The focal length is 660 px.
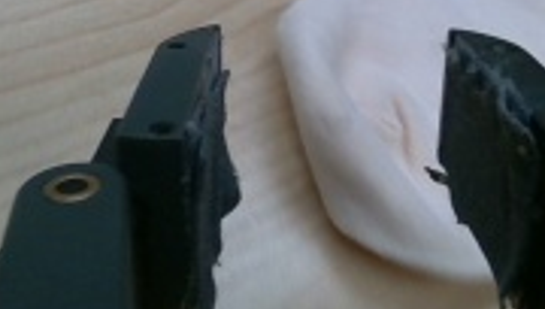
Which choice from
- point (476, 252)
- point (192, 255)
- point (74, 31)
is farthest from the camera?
point (74, 31)

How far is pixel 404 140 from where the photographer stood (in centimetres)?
15.0

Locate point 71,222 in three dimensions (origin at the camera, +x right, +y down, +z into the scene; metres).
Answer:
(-0.020, 0.007, 0.066)

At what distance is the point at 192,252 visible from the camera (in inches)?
3.01

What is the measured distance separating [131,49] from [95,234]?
3.73 inches

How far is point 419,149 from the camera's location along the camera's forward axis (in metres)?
0.15

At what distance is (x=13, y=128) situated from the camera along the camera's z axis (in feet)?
0.44

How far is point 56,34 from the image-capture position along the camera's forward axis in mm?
149

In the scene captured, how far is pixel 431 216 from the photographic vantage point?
0.13 m

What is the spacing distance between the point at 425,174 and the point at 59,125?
7.9 centimetres

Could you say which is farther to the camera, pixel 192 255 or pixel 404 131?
pixel 404 131

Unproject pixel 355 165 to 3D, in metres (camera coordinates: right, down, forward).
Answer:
(0.016, 0.002, 0.131)

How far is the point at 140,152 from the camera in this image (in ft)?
0.24

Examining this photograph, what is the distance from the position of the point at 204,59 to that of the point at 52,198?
0.099 feet

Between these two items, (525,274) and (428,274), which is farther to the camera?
(428,274)

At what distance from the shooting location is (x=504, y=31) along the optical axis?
183mm

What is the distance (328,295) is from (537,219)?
6.2 centimetres

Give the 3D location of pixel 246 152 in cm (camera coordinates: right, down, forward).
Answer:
(-0.6, -0.1, 14.5)

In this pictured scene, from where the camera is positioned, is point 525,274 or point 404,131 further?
point 404,131

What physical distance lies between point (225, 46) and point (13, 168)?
2.24 inches

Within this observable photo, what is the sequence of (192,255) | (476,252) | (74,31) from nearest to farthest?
(192,255), (476,252), (74,31)

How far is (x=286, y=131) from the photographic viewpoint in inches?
5.90

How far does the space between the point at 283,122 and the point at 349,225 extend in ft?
0.10
